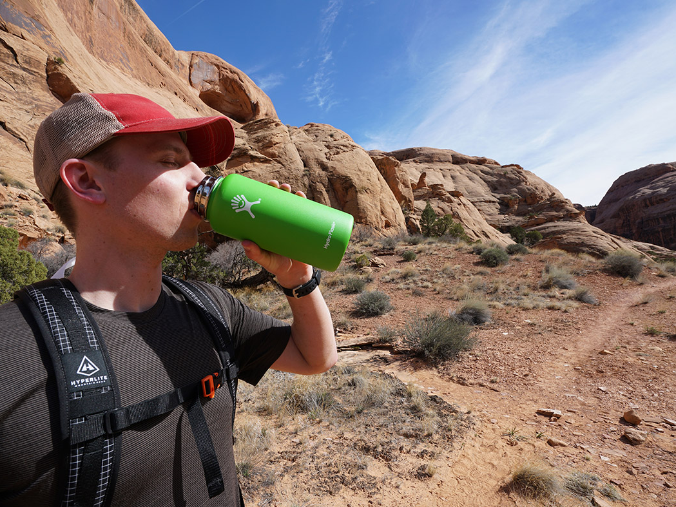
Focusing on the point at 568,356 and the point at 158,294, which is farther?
the point at 568,356

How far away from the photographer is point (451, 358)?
236 inches

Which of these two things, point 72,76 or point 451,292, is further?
point 72,76

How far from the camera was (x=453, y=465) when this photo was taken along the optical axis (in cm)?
336

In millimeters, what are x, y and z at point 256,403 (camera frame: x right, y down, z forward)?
(-1090, 1980, 4379)

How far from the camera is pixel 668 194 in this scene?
160 feet

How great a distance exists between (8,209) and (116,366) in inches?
499

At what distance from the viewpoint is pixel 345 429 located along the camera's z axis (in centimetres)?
384

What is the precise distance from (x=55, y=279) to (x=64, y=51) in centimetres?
2174

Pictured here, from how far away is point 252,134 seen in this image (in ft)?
71.1

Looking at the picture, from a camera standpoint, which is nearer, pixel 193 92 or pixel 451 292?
pixel 451 292

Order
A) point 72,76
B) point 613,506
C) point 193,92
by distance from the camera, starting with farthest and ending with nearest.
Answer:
point 193,92
point 72,76
point 613,506

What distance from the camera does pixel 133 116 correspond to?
1.07 metres

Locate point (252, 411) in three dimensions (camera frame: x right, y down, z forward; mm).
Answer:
(-1106, 2020, 4246)

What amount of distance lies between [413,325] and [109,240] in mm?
6106

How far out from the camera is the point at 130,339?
1008mm

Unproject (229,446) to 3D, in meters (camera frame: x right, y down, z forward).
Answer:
(-0.41, 0.72, 1.24)

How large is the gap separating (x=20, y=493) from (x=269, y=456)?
3.17 meters

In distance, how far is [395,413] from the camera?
4.12 meters

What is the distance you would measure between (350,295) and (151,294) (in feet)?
30.9

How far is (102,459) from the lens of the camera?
2.52ft

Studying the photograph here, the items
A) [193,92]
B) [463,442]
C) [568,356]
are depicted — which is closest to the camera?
[463,442]

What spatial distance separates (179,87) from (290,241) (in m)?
29.5
